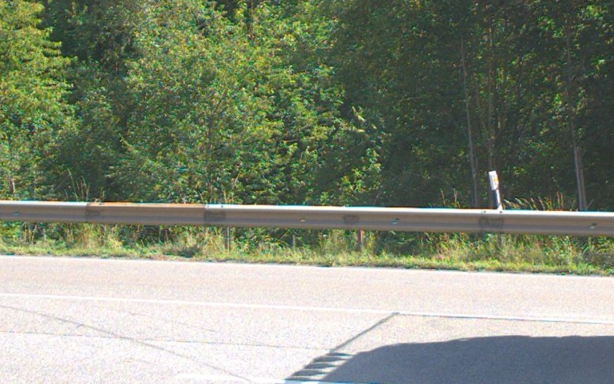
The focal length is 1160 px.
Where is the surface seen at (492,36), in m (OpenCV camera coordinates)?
(3.60, -2.88, 22.31)

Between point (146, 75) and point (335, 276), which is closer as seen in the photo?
point (335, 276)

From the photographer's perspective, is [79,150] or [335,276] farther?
[79,150]

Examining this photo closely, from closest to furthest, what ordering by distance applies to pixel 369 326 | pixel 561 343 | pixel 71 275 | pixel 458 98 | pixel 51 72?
pixel 561 343, pixel 369 326, pixel 71 275, pixel 458 98, pixel 51 72

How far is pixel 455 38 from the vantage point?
2016 cm

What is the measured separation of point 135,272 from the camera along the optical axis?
14.9 meters

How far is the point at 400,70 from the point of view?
66.6ft

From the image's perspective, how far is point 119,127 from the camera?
25.5 meters

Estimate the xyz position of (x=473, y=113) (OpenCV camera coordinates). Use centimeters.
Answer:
(304, -135, 2098)

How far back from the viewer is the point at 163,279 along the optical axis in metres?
13.8

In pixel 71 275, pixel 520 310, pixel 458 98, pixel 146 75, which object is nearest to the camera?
pixel 520 310

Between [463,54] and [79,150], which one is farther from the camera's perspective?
[79,150]

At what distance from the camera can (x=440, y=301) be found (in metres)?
12.1

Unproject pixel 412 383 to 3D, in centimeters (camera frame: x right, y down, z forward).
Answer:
(71, 122, 779)

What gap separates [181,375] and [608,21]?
48.2 feet

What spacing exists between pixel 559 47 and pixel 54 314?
11913mm

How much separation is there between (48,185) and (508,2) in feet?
36.6

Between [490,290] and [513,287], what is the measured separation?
400 millimetres

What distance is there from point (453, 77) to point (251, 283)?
27.4ft

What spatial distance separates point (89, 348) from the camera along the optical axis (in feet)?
30.1

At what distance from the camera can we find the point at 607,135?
74.4 feet

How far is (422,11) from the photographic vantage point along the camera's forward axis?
66.5 ft

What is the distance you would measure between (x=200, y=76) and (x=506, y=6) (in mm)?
7810
